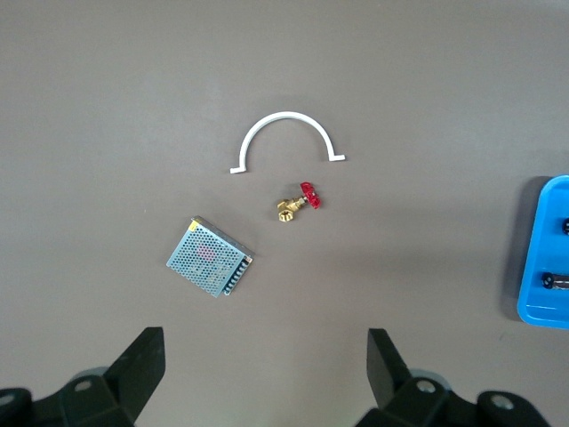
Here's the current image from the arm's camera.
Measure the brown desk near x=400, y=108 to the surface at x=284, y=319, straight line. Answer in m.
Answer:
Roughly 0.439 meters
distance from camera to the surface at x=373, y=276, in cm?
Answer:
Roughly 63.6 centimeters
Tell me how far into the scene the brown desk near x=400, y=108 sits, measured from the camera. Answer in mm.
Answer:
Roughly 590 millimeters
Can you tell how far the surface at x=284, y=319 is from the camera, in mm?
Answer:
Roughly 660 millimeters
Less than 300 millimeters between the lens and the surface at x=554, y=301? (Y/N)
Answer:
N
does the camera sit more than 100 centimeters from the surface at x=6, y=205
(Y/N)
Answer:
N
